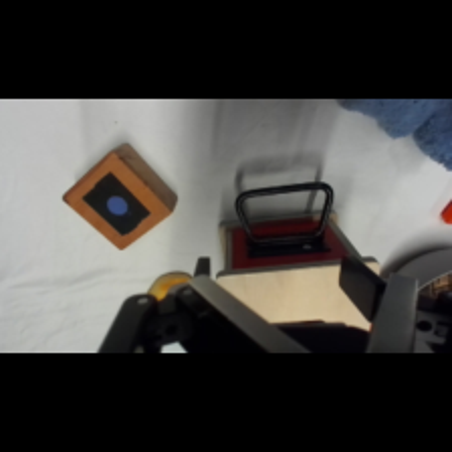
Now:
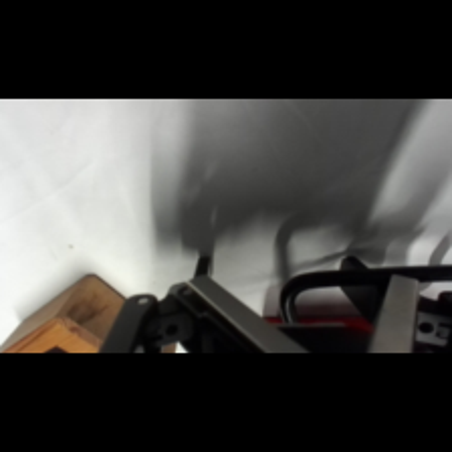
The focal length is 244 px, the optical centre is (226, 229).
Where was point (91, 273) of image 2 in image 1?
[127, 143]
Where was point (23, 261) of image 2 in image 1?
[86, 134]
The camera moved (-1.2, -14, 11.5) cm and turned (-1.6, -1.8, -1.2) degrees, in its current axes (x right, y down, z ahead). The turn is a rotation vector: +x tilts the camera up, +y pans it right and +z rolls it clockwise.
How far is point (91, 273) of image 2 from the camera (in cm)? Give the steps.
Match in image 1: (127, 143)
Lens distortion: small
Without the rotation = (127, 143) rotated by (1.6, 1.8, 1.2) degrees = (137, 134)
Parallax in y = 134 - 273 = -139 px
Pixels from centre = 134 - 229 = -95 px
Depth = (focal length · move down - pixels from centre · move ahead) / parallax = (244 · (-14) - (-95) · 11.5) / (-139) = (-3416 - (-1092.5)) / (-139) = -2323.5 / (-139) = 16.7 cm
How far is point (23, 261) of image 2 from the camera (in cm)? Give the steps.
Match in image 1: (86, 134)
Lens distortion: small
Without the rotation = (86, 134) rotated by (1.6, 1.8, 1.2) degrees = (97, 125)
Parallax in y = 125 - 261 = -136 px
Pixels from centre = 125 - 229 = -104 px
Depth = (focal length · move down - pixels from centre · move ahead) / parallax = (244 · (-14) - (-104) · 11.5) / (-136) = (-3416 - (-1196)) / (-136) = -2220 / (-136) = 16.3 cm
